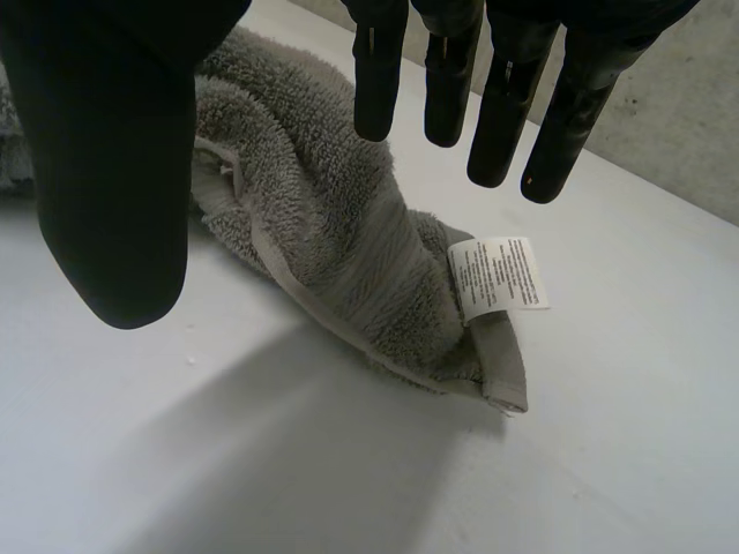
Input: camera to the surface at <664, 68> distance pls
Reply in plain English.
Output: The surface at <664, 68> has a depth from the camera of 54.1 cm.
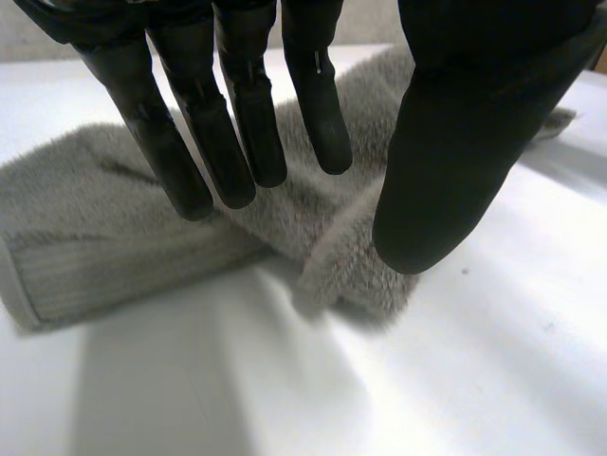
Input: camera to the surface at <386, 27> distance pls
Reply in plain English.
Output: The surface at <386, 27> has a depth from the camera of 77.4 cm.
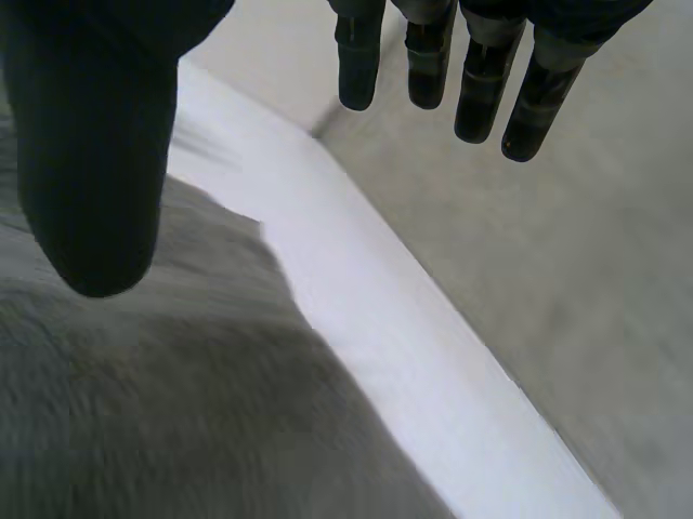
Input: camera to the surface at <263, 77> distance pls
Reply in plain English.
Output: The surface at <263, 77> has a depth from the camera of 76.4 cm.
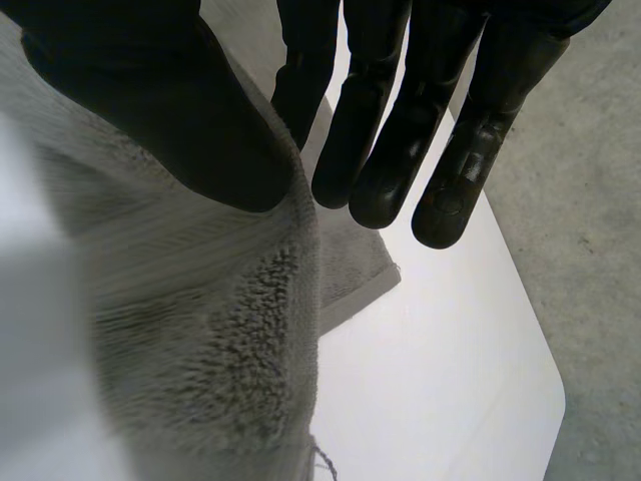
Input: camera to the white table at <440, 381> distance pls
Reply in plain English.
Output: The white table at <440, 381> has a depth from the camera of 39.1 cm.
